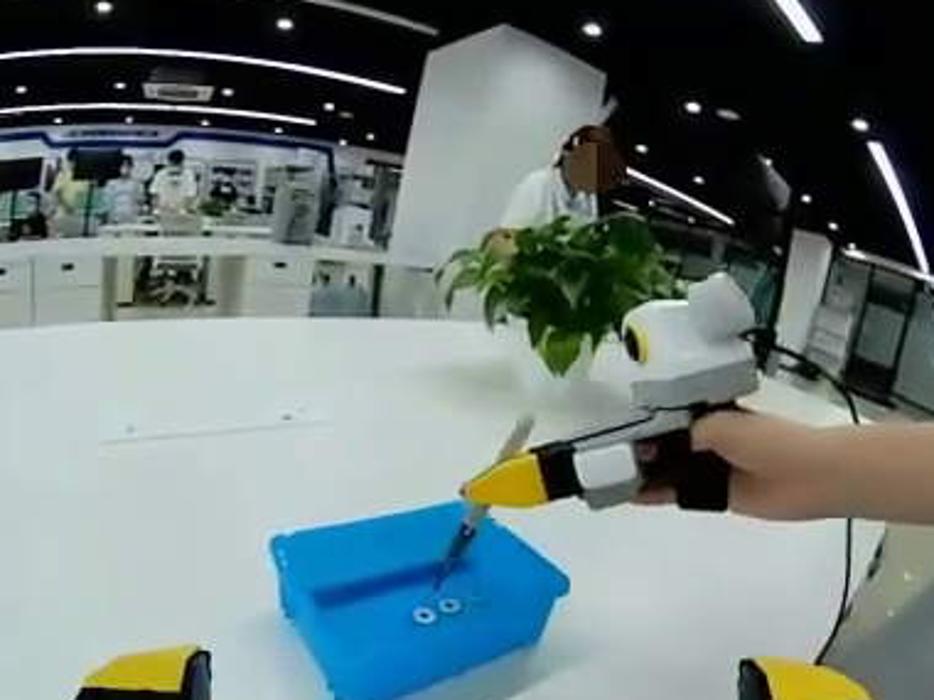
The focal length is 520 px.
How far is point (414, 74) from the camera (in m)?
4.308
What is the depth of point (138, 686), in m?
0.073
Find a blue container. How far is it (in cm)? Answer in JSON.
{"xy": [357, 580], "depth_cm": 35.3}
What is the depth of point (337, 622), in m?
0.315
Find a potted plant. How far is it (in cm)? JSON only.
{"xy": [564, 276], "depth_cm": 73.8}
